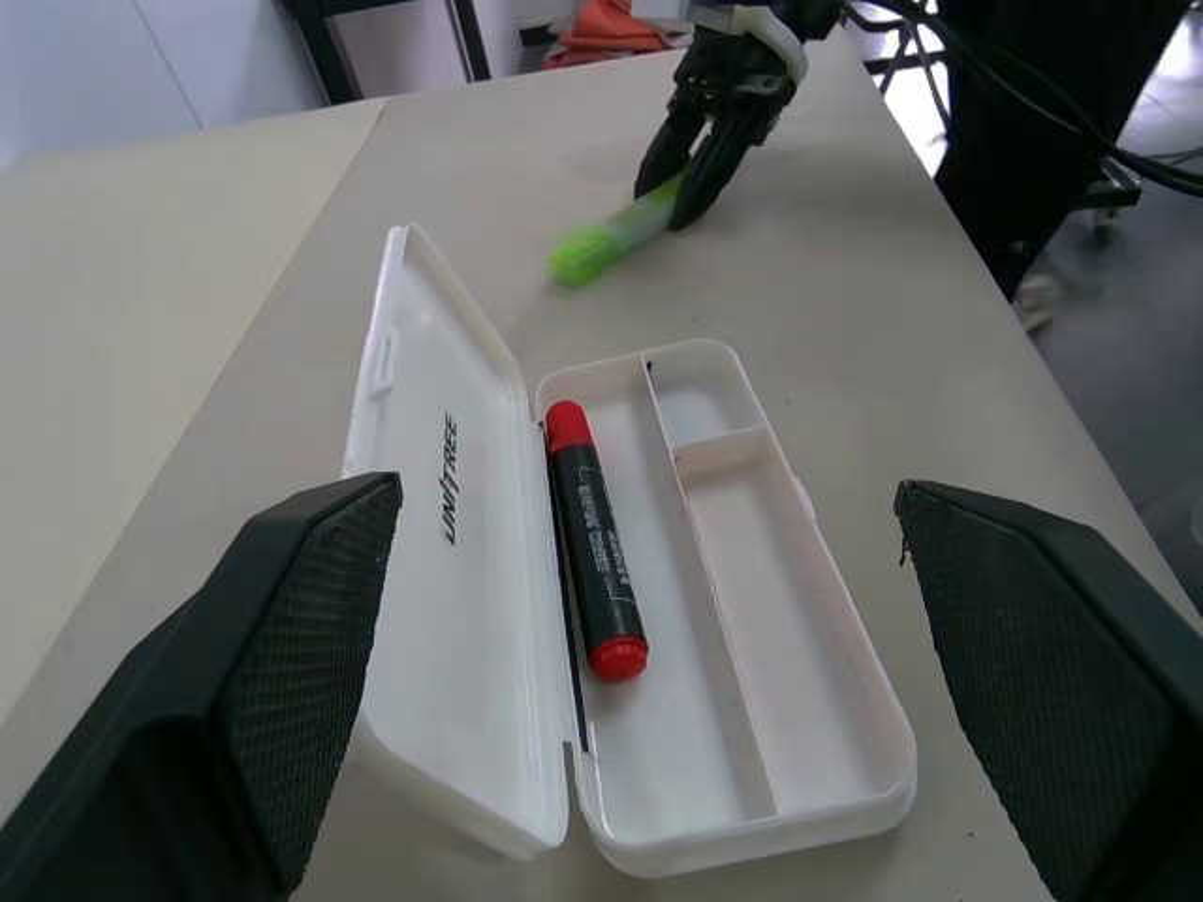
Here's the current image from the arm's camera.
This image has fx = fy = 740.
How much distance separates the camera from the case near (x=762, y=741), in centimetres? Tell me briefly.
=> Along the camera's viewing axis, the case near (x=762, y=741) is 18.9 centimetres out.
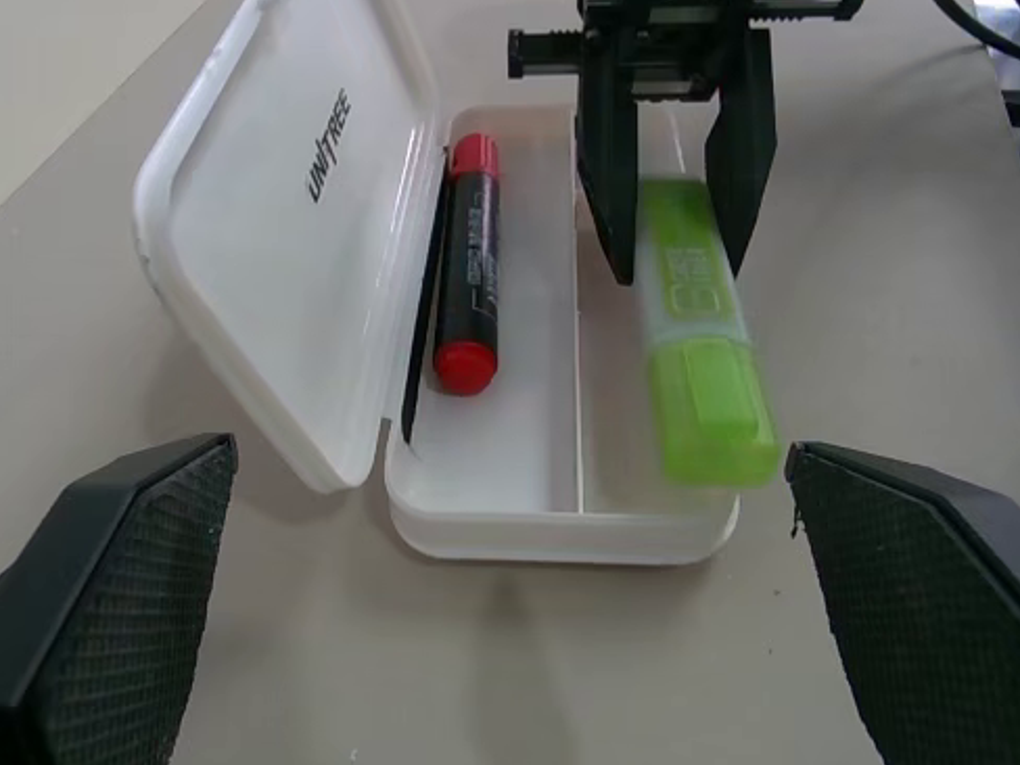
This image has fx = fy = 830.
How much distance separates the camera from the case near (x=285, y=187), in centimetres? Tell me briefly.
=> Along the camera's viewing axis, the case near (x=285, y=187) is 18.1 centimetres out.
